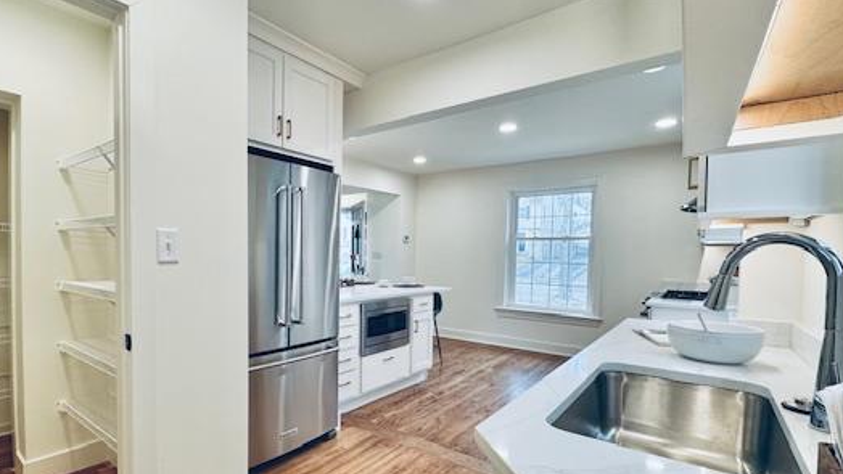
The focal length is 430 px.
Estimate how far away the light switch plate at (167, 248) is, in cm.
153.8
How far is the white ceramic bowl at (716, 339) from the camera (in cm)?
140.3
